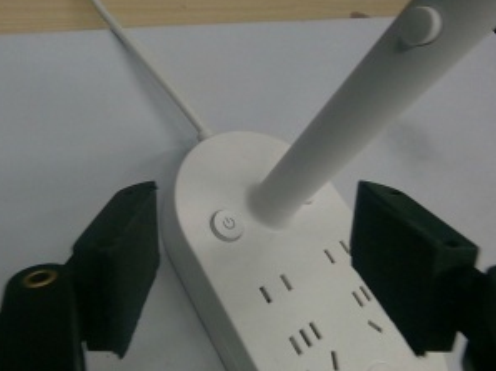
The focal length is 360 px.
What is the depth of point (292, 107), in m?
0.29
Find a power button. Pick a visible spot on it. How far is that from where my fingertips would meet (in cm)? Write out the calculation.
Where the fingertips would meet: at (253, 208), depth ≈ 11.4 cm
Power button: at (228, 227), depth ≈ 17.1 cm
Forward = object depth − fingertip depth = 17.1 − 11.4 = 5.7 cm
Right of the fingertips ≈ -0.7 cm
Down from the fingertips ≈ 1.2 cm
Total distance = √(forward² + right² + down²) = √(5.7² + (-0.7)² + 1.2²) = 5.9 cm
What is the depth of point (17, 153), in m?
0.19
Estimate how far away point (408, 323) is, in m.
0.08
